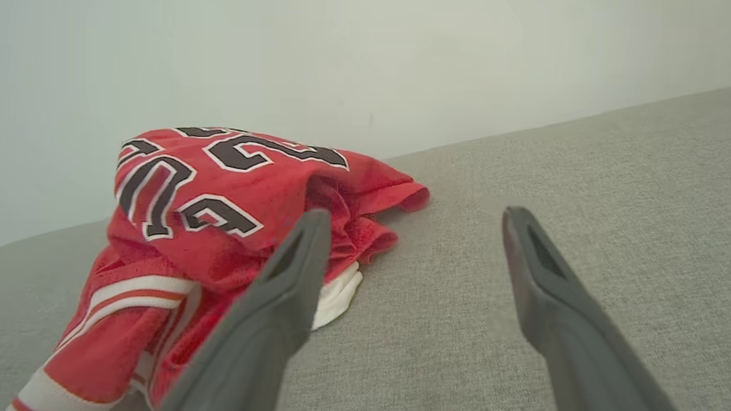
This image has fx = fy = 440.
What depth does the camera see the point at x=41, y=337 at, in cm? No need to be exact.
Somewhere near 35 cm.

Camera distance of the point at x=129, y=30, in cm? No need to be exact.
That's 64 cm.

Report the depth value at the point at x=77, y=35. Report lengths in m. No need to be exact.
Maybe 0.66 m.

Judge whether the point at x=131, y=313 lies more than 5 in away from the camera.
Yes

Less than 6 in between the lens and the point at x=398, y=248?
No

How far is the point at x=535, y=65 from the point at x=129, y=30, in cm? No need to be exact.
55 cm

